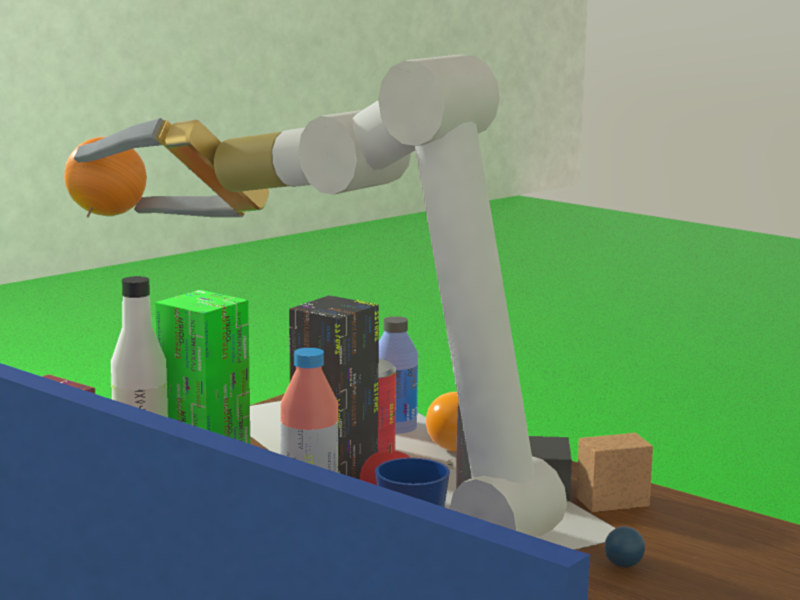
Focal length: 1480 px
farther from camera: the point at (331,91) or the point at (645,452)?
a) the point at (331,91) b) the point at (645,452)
a
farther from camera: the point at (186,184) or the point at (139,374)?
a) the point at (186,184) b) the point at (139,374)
a
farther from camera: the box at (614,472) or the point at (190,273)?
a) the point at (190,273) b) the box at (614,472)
a
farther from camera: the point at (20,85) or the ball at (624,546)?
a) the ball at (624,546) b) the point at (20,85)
b
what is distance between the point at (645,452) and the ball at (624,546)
0.6 ft
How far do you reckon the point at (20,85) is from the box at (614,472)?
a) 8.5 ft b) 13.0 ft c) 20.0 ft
b
